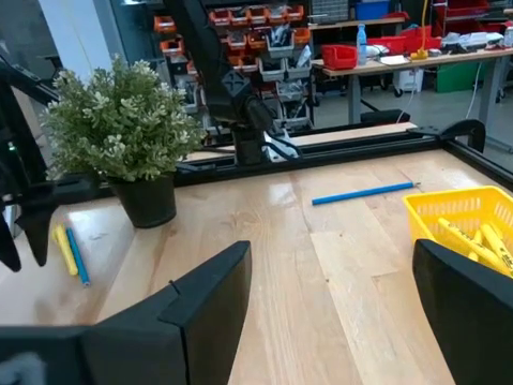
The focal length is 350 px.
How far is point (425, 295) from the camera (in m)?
0.095
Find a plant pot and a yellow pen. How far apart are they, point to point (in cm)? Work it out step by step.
Plant pot: pixel (145, 196), depth ≈ 45.5 cm
Yellow pen: pixel (59, 237), depth ≈ 46.6 cm
Offset across the image ≈ 13.5 cm
Depth offset = 46.6 - 45.5 = 1.1 cm
Total distance = √(offset across the image² + depth offset²) = √(13.5² + 1.1²) = 13.5 cm
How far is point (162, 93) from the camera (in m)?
0.428
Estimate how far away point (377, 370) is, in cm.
27.0
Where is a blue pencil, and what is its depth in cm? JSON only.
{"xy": [407, 186], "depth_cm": 53.7}
